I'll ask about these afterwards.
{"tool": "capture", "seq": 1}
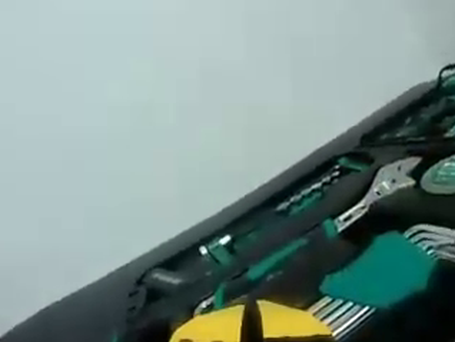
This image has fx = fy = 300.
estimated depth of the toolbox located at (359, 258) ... 5.6 inches
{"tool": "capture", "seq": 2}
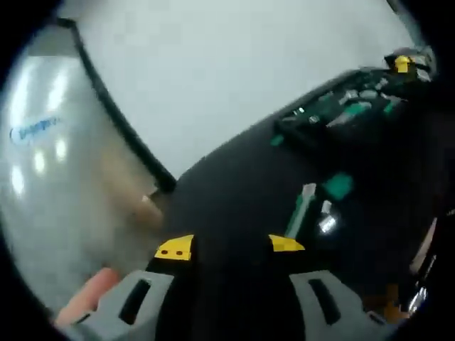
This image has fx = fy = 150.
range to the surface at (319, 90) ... 19.5 inches
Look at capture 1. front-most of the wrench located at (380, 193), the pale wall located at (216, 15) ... the wrench
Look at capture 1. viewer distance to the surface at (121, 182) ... 20.7 inches
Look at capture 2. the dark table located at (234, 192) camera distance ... 12.3 inches
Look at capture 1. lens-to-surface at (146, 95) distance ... 20.8 inches
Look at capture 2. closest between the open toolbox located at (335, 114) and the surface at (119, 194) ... the open toolbox located at (335, 114)
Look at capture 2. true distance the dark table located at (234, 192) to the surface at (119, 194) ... 16.1 inches
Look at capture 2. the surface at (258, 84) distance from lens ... 22.8 inches
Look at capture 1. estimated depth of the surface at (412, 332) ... 3.1 inches
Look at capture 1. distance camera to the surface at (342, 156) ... 12.8 inches
